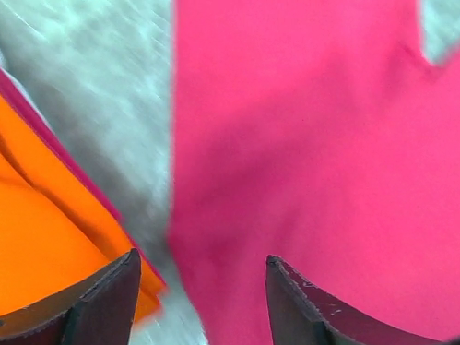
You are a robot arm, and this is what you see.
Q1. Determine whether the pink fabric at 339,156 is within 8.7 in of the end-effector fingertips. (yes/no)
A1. yes

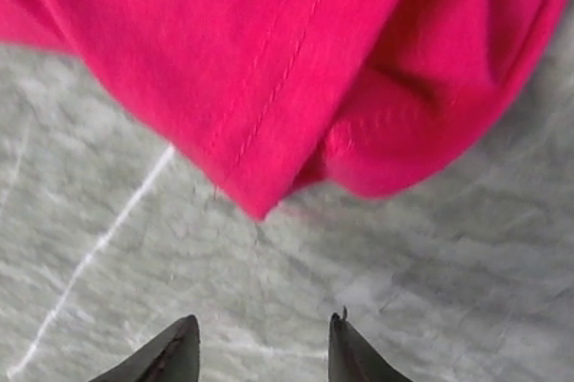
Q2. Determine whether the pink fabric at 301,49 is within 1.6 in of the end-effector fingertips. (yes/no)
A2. no

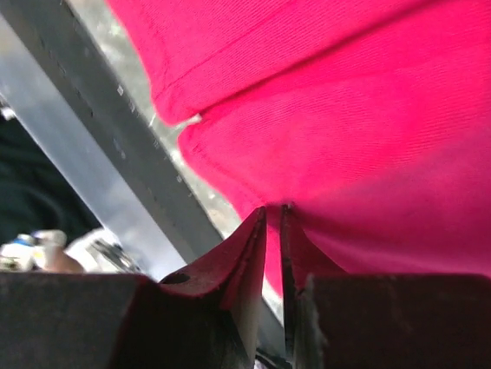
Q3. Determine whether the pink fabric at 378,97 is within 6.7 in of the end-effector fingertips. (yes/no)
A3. yes

